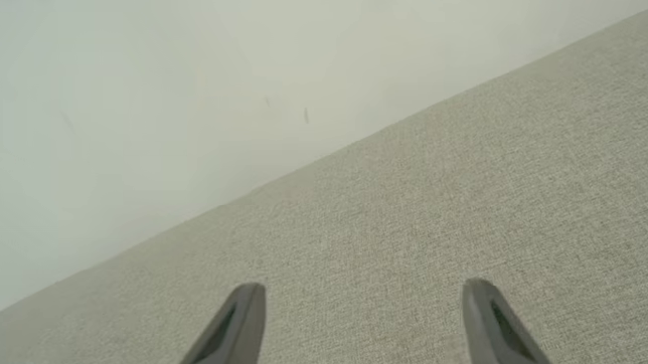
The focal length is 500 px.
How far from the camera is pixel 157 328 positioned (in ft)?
1.16

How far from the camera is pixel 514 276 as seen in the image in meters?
0.23

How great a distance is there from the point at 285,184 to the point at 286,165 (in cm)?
21.3

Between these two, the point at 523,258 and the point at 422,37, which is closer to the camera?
the point at 523,258

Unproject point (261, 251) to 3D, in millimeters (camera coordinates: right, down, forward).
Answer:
(-47, 52, 371)

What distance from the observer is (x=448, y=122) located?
0.41 meters

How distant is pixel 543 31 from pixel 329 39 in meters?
0.25

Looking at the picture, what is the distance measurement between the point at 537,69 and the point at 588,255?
0.801ft

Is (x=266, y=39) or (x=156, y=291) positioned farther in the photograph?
(x=266, y=39)

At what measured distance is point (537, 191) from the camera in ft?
0.88

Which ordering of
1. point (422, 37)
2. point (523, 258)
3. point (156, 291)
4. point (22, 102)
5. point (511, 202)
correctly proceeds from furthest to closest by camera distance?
point (22, 102), point (422, 37), point (156, 291), point (511, 202), point (523, 258)

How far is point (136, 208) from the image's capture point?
737 mm

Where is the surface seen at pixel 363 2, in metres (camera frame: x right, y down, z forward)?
(0.047, -0.197, 0.593)

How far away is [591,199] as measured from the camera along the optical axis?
0.24m

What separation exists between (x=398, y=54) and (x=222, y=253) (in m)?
0.34

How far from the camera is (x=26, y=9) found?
630 millimetres

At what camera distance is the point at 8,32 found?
2.115 feet

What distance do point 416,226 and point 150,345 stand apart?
0.660 feet

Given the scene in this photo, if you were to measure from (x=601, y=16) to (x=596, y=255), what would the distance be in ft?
1.50

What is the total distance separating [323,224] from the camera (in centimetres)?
35.9

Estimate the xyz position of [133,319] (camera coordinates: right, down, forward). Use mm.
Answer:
(-147, 105, 382)

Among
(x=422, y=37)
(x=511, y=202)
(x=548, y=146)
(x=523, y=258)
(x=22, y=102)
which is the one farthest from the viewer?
(x=22, y=102)
